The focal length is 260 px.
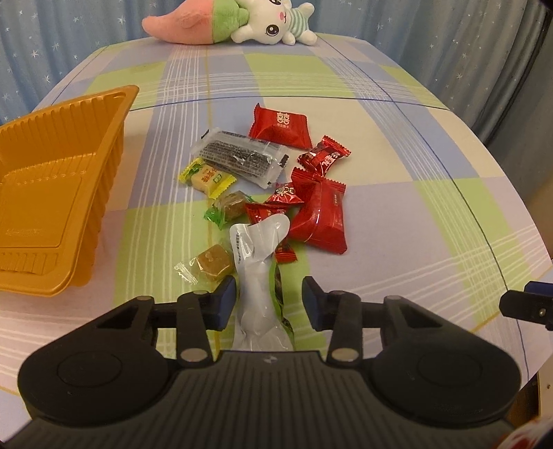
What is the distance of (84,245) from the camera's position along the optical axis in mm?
145

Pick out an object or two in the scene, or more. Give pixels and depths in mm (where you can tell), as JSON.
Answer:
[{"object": "yellow-wrapped candy", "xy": [207, 178], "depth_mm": 218}, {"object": "plaid-covered worktop", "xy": [397, 155], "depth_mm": 279}, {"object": "clear-wrapped brown candy", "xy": [211, 264]}, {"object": "pink carrot", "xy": [238, 20], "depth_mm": 404}, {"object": "green-wrapped brown candy", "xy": [229, 207], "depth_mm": 195}, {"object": "small red twist candy", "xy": [325, 155], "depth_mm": 242}]

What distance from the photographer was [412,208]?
232mm

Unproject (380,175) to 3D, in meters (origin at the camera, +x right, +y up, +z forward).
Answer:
(0.118, 0.046, 0.255)

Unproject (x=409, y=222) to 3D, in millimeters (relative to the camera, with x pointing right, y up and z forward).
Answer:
(135, -4, 221)

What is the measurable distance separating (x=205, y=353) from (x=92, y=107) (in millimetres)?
270

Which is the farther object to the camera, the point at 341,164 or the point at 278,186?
the point at 341,164

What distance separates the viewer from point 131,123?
0.277 m

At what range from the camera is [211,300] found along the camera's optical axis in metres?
0.100

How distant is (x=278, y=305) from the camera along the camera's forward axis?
5.53 inches

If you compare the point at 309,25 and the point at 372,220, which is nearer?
the point at 372,220

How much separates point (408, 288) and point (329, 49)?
21.07 inches

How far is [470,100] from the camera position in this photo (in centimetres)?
85.6

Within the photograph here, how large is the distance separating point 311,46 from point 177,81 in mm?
327

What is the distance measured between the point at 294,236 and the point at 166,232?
0.102m

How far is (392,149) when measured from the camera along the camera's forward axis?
284 mm

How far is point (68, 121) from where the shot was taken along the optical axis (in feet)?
0.676

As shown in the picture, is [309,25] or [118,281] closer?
[118,281]
